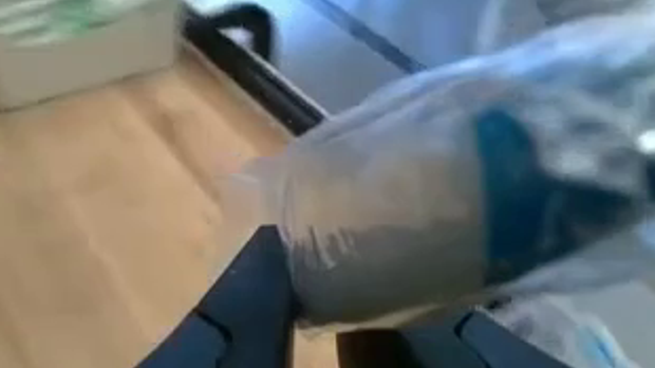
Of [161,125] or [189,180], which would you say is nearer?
[189,180]

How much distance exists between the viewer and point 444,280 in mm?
73

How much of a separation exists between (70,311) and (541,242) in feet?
1.202

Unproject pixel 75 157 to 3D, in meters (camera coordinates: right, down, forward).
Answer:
(-0.187, -0.019, 0.491)

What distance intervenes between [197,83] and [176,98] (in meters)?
0.030

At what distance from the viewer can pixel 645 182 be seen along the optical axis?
0.067 meters

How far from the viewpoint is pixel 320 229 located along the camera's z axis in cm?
8.2

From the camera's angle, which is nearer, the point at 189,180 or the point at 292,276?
the point at 292,276

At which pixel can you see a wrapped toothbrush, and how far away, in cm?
(558,153), 6.7 cm

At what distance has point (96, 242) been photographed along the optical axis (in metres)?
0.431

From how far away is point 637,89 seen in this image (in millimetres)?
68

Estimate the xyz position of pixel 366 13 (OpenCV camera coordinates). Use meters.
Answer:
(0.148, -0.668, 2.673)

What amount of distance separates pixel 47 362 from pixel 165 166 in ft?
0.585

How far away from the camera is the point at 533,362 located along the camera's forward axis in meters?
0.067

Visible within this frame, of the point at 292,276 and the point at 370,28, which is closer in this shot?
the point at 292,276

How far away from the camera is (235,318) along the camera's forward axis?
2.85 inches

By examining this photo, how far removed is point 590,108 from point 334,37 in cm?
249.9

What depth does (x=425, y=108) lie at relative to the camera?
7.5 centimetres
